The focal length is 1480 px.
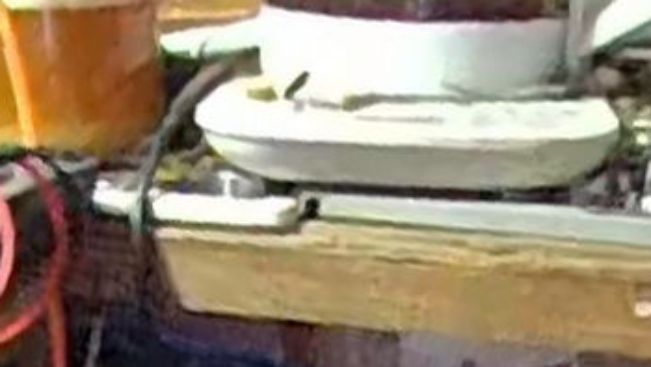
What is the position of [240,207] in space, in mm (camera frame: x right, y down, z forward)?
(-34, 10, 593)

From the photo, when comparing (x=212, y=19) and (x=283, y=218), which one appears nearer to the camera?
(x=283, y=218)

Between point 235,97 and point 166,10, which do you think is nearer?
point 235,97

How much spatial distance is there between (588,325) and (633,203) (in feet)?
0.195

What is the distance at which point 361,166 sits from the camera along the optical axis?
581 mm

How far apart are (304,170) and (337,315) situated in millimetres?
59

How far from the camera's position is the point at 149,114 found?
2.201ft

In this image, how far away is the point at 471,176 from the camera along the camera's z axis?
22.72 inches

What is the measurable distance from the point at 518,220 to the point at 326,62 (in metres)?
0.144

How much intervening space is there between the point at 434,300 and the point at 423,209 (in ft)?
0.127

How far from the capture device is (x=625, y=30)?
0.685m

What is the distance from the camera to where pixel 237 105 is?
612 mm

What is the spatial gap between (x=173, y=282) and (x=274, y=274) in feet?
0.134

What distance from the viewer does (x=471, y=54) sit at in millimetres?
642

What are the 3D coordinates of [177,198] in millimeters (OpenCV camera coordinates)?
(-60, 6, 599)

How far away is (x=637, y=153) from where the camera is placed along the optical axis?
0.601 m

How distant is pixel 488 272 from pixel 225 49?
27.2 centimetres

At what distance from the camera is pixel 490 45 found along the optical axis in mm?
643

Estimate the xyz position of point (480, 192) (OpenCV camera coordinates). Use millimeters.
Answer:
(59, 4, 579)

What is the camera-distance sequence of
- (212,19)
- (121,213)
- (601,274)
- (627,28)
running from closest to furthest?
(601,274) → (121,213) → (627,28) → (212,19)

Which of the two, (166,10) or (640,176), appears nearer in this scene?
(640,176)

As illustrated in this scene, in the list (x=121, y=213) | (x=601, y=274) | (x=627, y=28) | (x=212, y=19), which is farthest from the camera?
(x=212, y=19)

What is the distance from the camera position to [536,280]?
0.544 m
